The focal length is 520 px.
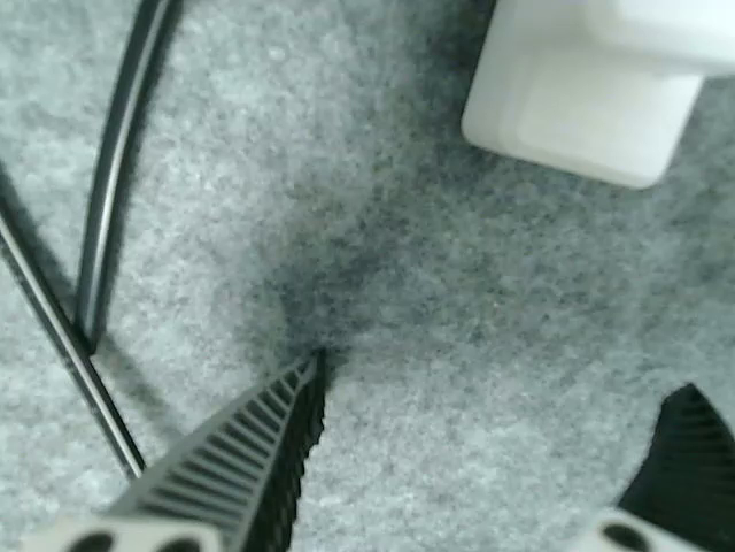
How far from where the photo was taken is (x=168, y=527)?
72 mm

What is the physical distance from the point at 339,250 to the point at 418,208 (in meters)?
0.019

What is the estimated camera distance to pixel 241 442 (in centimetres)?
9.2

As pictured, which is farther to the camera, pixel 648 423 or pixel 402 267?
pixel 648 423

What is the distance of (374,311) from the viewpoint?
11.8cm

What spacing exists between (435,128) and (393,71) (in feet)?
0.044

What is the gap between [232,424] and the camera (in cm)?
9.4

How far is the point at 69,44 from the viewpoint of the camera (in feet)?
0.274

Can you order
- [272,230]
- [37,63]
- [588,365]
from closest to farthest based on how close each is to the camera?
[37,63]
[272,230]
[588,365]

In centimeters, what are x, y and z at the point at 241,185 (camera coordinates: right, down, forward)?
(-2.4, -1.8, 9.9)

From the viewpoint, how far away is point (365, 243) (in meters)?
0.110

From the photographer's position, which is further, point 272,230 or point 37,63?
point 272,230

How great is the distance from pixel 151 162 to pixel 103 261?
0.022 meters

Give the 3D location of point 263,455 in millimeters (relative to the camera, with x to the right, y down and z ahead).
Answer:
(-18, 32, 92)

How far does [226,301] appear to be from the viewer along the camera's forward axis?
11.1 cm

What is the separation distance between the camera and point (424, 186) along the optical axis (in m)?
0.106

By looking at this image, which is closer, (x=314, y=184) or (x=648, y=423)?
(x=314, y=184)

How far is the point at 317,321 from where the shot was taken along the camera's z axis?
0.384 ft

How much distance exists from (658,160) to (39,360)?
124mm

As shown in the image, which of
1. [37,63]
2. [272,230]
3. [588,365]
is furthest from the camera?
[588,365]

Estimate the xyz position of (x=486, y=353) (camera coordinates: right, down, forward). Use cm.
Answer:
(3.0, 1.9, 12.9)

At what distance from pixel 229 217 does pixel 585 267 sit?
0.266ft

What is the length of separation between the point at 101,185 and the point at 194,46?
2.9cm
